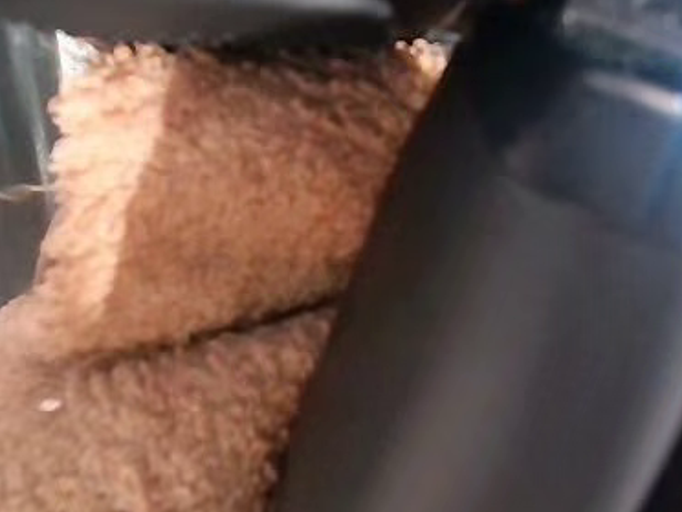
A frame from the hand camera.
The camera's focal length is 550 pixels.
Please tell me the depth of the spot at pixel (292, 72) as seen from the camera. Use a full sentence.

From the viewpoint of this photo, the spot at pixel (292, 72) is 68 mm away.

How far from the camera would you say the spot at pixel (112, 250) is? Use a full sentence.

The spot at pixel (112, 250) is at a depth of 66 mm.

how far is the spot at pixel (292, 72) from the spot at pixel (455, 140) in real life
Use a full sentence.

The segment joining the spot at pixel (455, 140) and the spot at pixel (292, 72) has a length of 22 mm.

Give the 3D distance separating the spot at pixel (158, 41) and the spot at pixel (671, 100). Use a full sentence.

The spot at pixel (671, 100) lies at a distance from the spot at pixel (158, 41) of about 57 mm.

From where this photo was taken, how far away is the spot at pixel (671, 100)? Use a full sentence.

From where the picture was taken, the spot at pixel (671, 100) is about 58 mm away.

how far away is the spot at pixel (422, 41) from the camera in this shot
Use a full sentence.

The spot at pixel (422, 41) lies at roughly 69 mm from the camera.

Report the depth value at the spot at pixel (455, 140). Use a full sentence.

The distance between the lens and the spot at pixel (455, 140) is 62 mm.

Could you check if the spot at pixel (158, 41) is closer to the camera than 100 mm?

yes

